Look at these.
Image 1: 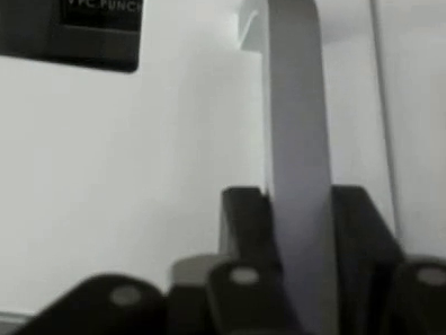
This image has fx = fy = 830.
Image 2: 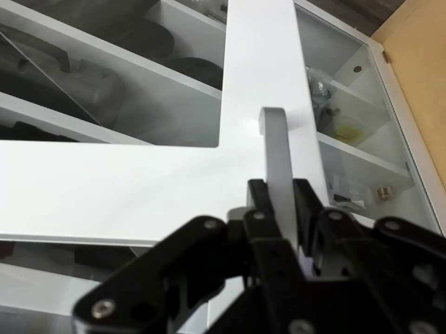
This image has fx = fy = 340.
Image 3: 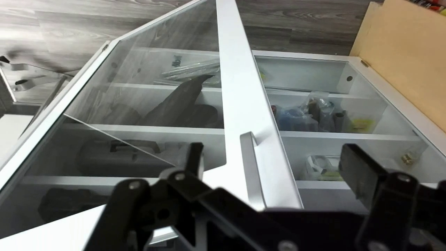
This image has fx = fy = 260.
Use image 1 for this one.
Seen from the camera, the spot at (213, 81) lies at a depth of 21.6 cm.
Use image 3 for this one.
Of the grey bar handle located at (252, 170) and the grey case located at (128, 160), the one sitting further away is the grey case.
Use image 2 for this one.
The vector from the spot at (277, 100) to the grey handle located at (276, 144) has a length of 6.1 cm.
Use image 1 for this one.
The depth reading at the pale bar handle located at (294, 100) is 18.4 cm.
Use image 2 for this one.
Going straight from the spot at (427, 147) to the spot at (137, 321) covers 107.7 cm.
